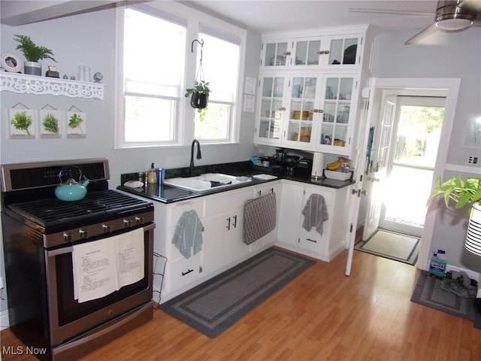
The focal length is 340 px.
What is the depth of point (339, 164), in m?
4.164
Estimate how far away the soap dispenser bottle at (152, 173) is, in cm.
310.0
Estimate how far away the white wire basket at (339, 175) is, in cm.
405.5
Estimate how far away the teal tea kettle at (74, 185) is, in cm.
233.4
